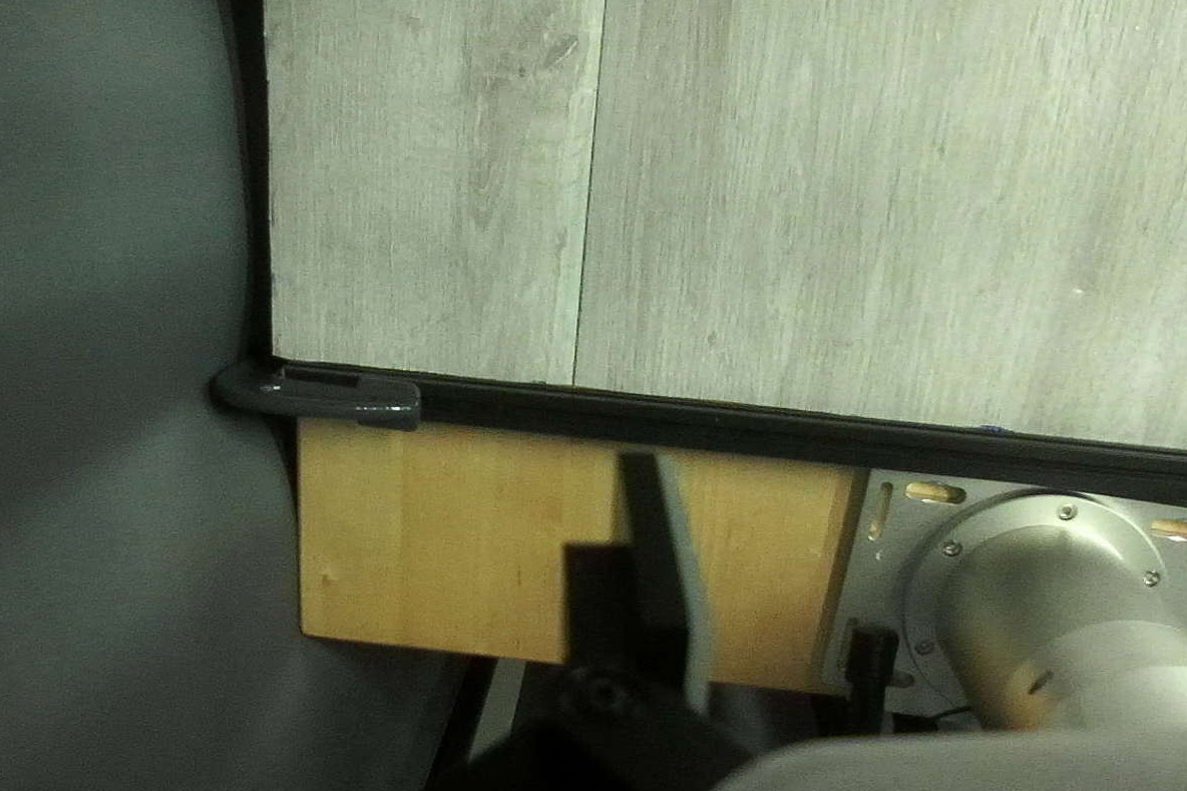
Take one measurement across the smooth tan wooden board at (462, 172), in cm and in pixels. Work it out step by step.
True size ≈ 15.4 cm
Edges: (271, 172), (586, 172)
Size in the image = 586 - 271 = 315 px
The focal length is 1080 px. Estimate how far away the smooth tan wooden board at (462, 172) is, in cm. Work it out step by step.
Distance = focal length · true size / size in the image = 1080 · 15.4 / 315 = 52.8 cm
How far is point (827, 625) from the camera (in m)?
0.571
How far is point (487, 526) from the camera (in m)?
0.578
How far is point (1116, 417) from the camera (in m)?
0.518
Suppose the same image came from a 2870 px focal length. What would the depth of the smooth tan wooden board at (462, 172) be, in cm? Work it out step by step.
Distance = focal length · true size / size in the image = 2870 · 15.4 / 315 = 140.3 cm
